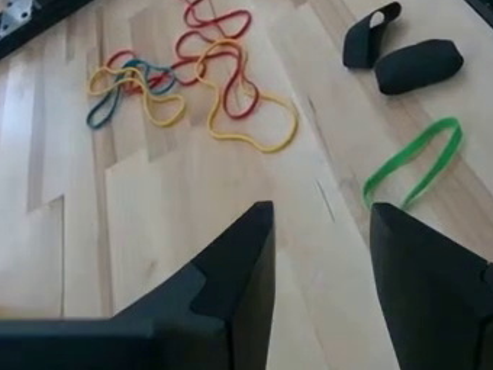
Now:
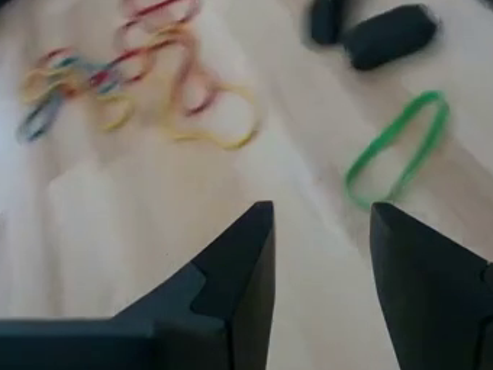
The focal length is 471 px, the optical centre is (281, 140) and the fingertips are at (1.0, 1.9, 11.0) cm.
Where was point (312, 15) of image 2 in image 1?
[350, 41]
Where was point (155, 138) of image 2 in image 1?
[203, 137]
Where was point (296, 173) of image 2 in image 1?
[323, 179]
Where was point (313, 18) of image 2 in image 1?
[351, 44]
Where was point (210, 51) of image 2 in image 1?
[258, 64]
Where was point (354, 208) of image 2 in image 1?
[368, 214]
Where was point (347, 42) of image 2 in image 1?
[377, 69]
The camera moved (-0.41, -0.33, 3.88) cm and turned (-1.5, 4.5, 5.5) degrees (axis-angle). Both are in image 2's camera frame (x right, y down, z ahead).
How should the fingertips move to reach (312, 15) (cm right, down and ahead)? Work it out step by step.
Match in image 1: (350, 41)
Lens distortion: small
Corrected for the turn = (350, 41) rotated by (1.5, -4.5, -5.5) degrees = (303, 24)
Shift in x = 303 - 312 = -9 px, too small to triangulate
Depth by eye ≈ 30.8 cm
Right of the camera = (x - centre x) * depth / focal length = (312 - 281) * 30.8 / 471 = 2.0 cm
Down from the camera = (y - centre y) * depth / focal length = (15 - 140) * 30.8 / 471 = -8.2 cm
From the fingertips = (right, down, depth) - fingertips = (2.0, -8.2, 30.8) - (1.0, 1.9, 11.0) = (1.0, -10.1, 19.8) cm
Between the fingers? no
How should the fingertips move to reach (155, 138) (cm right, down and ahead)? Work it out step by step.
Match in image 1: (203, 137)
Lens distortion: small
Corrected for the turn = (203, 137) rotated by (1.5, -4.5, -5.5) degrees = (164, 134)
Shift in x = 164 - 155 = 9 px, too small to triangulate
Depth by eye ≈ 33.2 cm
Right of the camera = (x - centre x) * depth / focal length = (155 - 281) * 33.2 / 471 = -8.9 cm
Down from the camera = (y - centre y) * depth / focal length = (138 - 140) * 33.2 / 471 = -0.1 cm
From the fingertips = (right, down, depth) - fingertips = (-8.9, -0.1, 33.2) - (1.0, 1.9, 11.0) = (-9.9, -2.0, 22.2) cm
Between the fingers? no
